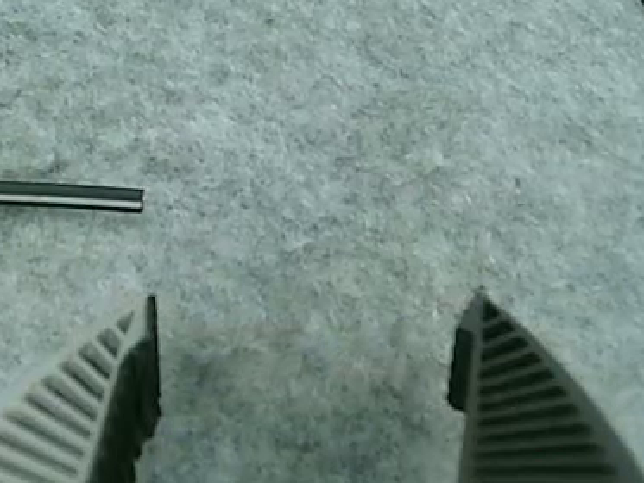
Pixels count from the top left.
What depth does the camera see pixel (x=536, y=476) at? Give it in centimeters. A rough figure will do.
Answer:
10
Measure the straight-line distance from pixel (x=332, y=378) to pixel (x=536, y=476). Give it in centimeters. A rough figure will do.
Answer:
10
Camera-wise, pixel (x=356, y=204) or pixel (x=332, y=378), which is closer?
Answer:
pixel (x=332, y=378)
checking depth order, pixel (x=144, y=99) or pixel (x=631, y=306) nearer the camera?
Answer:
pixel (x=144, y=99)
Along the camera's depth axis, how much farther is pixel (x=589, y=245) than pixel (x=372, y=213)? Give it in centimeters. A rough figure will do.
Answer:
4
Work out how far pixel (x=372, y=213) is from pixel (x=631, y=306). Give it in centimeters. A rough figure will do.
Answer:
9
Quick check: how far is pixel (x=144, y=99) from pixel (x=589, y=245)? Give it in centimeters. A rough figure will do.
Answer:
15
